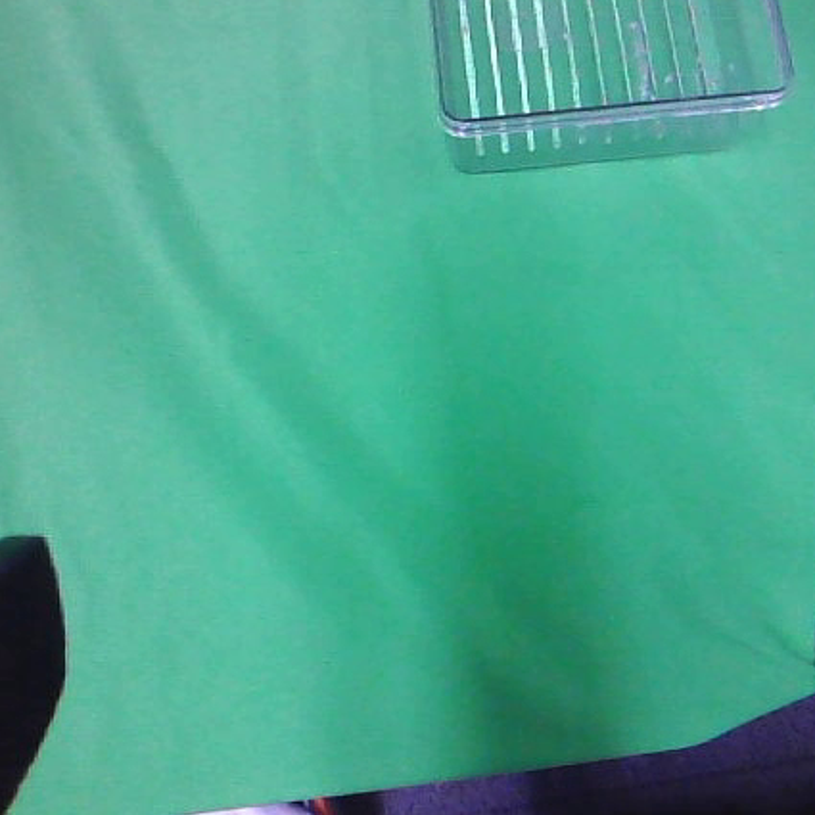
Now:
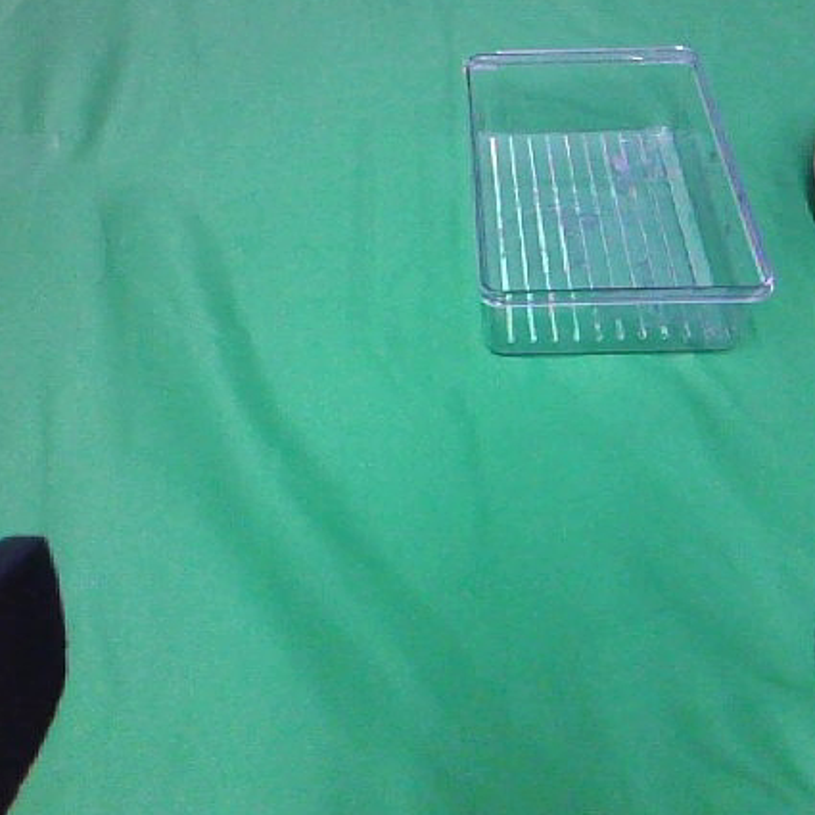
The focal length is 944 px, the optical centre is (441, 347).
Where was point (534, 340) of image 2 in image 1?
[506, 152]
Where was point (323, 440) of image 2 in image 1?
[274, 296]
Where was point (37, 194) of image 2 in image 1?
out of view
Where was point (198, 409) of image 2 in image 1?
[126, 266]
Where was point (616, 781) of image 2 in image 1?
[604, 650]
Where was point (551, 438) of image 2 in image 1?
[530, 275]
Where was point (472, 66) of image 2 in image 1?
out of view
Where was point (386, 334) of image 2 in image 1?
[333, 151]
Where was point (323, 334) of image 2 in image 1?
[258, 156]
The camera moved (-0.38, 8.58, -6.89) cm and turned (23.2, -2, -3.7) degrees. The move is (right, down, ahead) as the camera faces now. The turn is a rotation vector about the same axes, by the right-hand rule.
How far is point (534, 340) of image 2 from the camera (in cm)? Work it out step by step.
Match in image 1: (506, 152)
Lens distortion: small
Without the rotation = (506, 152) rotated by (-23.2, 2, 3.7) degrees = (540, 545)
Disparity in y = 545 - 340 = 205 px
Pixels from centre = 545 - 347 = 198 px
Depth = (focal length * move down - pixels from centre * move ahead) / disparity = (944 * 8.58 - 198 * (-6.89)) / 205 = (8099.52 - (-1364.22)) / 205 = 9463.74 / 205 = 46.2 cm
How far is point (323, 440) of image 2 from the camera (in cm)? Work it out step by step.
Match in image 1: (274, 296)
Lens distortion: small
Without the rotation = (274, 296) rotated by (-23.2, 2, 3.7) degrees = (290, 681)
Disparity in y = 681 - 440 = 241 px
Pixels from centre = 681 - 347 = 334 px
Depth = (focal length * move down - pixels from centre * move ahead) / disparity = (944 * 8.58 - 334 * (-6.89)) / 241 = (8099.52 - (-2301.26)) / 241 = 10400.78 / 241 = 43.2 cm
